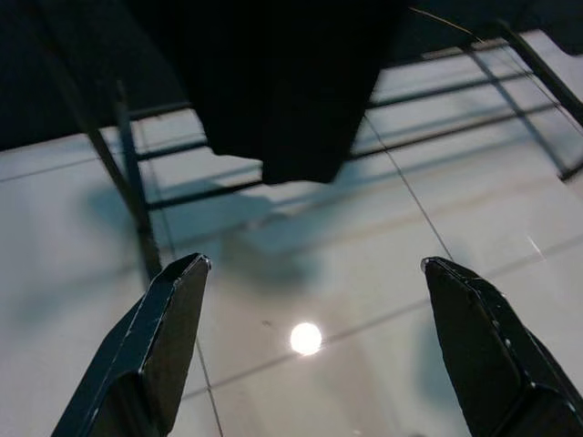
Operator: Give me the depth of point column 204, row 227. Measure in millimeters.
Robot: 771 mm
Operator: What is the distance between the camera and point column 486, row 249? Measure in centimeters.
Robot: 80.7 cm
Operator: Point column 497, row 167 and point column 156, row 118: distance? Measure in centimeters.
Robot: 81.4 cm
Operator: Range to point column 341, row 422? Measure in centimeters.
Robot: 63.5 cm
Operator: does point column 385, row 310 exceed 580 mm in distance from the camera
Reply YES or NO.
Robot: YES
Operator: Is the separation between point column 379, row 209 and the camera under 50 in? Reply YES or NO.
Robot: YES
